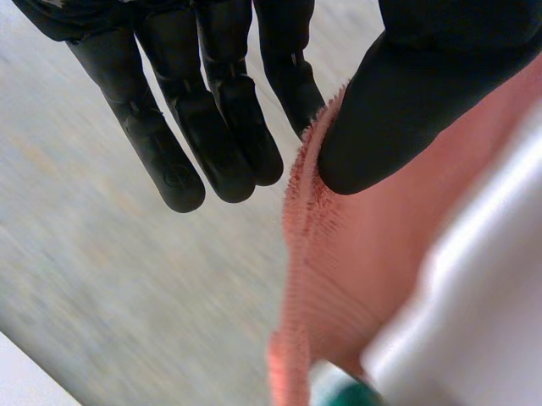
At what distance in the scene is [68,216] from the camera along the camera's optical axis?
0.52 metres

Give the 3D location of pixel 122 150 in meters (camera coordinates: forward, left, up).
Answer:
(0.536, 0.242, 0.089)

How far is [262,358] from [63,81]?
0.56 m

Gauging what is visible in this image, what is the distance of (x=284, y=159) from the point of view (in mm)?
569

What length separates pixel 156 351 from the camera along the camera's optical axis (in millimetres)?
530

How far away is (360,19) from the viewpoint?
0.59 meters

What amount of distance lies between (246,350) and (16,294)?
0.37m

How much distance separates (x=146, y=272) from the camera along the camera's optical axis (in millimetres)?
533

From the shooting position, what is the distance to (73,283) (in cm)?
52.1

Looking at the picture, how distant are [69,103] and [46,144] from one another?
7.4 centimetres

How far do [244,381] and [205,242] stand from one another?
0.780ft

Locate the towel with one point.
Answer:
[339,271]

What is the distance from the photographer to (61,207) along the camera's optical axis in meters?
0.52

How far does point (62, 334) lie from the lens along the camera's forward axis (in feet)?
1.70

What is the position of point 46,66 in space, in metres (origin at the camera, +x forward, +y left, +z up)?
(0.528, 0.362, 0.224)
